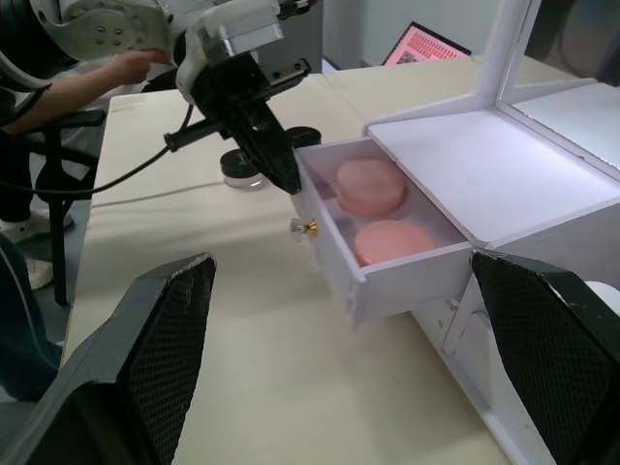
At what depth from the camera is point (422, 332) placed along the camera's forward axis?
311 mm

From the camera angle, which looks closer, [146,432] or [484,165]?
[146,432]

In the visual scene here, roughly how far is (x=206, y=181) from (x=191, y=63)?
0.239 metres

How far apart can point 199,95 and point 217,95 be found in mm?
16

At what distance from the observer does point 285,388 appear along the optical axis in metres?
0.280

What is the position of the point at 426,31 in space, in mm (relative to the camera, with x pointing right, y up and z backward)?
(358, 618, -1176)

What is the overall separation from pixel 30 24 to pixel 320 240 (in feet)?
0.843

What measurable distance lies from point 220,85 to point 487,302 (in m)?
0.221

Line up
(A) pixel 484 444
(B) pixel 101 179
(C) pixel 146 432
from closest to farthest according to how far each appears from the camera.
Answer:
(C) pixel 146 432 < (A) pixel 484 444 < (B) pixel 101 179

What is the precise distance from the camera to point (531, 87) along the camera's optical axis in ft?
1.192

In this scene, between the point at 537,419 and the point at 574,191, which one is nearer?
the point at 537,419

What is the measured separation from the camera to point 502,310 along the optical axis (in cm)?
8.9

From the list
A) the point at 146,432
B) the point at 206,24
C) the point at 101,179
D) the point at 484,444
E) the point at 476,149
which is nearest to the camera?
the point at 146,432

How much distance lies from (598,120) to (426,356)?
247 millimetres

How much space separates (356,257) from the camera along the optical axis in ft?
0.834

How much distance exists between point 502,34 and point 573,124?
0.096 meters

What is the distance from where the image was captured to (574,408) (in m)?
0.064

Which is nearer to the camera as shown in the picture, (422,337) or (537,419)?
(537,419)

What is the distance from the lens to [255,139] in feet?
0.882

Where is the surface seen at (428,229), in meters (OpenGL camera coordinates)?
(0.082, 0.001, -0.268)

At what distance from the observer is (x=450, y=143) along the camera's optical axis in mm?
304

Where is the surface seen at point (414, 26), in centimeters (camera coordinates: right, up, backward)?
(33.1, 65.7, -122.2)

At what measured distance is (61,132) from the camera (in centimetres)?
97.6
